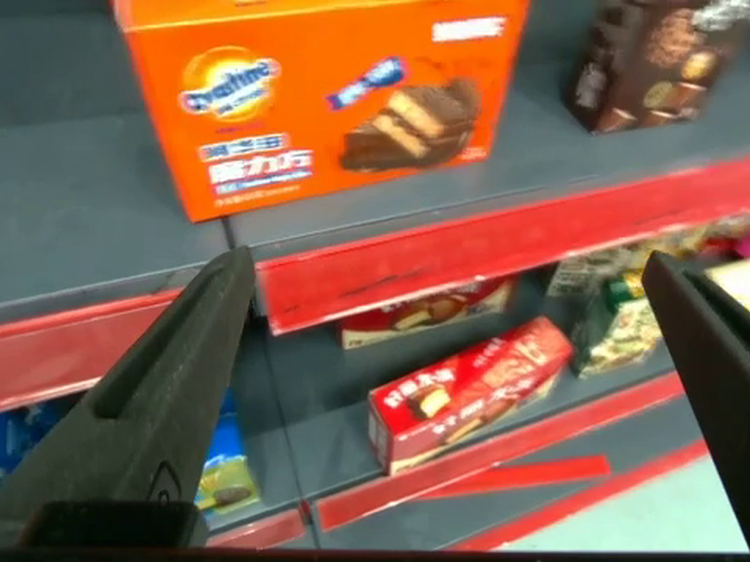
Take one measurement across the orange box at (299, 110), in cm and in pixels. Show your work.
True span ≈ 16.9 cm
Edges: (150, 110), (499, 110)
Span in the image = 499 − 150 = 349 px
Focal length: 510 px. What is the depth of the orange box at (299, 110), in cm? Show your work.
Depth = focal length × true span / span in the image = 510 × 16.9 / 349 = 24.7 cm
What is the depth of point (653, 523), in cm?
119.0
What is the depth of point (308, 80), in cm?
22.5
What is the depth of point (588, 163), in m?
0.310
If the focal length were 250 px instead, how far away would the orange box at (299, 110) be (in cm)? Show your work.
Depth = focal length × true span / span in the image = 250 × 16.9 / 349 = 12.1 cm
